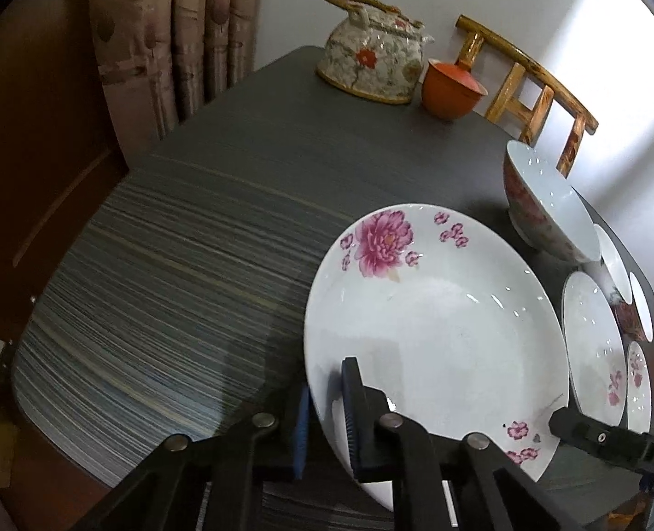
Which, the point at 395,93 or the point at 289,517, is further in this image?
the point at 395,93

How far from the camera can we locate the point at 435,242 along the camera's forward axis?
0.580 ft

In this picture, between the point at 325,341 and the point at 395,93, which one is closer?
the point at 325,341

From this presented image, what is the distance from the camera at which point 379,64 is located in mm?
260

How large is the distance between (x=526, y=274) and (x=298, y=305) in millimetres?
166

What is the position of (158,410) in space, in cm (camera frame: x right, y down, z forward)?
(-8.3, 6.9, 10.7)

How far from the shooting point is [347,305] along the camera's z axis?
5.62 inches

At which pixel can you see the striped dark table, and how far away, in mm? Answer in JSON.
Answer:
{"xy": [192, 271], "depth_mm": 147}

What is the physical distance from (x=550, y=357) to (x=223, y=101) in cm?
36.4

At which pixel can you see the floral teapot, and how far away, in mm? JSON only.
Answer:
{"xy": [370, 64], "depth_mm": 262}

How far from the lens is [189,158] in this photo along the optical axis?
0.624ft

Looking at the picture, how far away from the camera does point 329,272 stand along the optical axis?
0.441 feet

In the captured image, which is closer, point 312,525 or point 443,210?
point 312,525

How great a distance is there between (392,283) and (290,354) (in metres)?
0.071

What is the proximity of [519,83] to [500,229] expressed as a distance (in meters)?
0.517

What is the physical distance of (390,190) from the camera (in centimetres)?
21.9

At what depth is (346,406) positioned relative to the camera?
0.302ft

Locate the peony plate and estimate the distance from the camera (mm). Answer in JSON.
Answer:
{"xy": [431, 331], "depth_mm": 157}

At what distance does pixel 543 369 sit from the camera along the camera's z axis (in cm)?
14.7

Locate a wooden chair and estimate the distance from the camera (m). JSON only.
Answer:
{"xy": [528, 91], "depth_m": 0.439}

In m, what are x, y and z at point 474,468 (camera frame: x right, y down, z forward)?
(0.039, 0.052, 0.052)
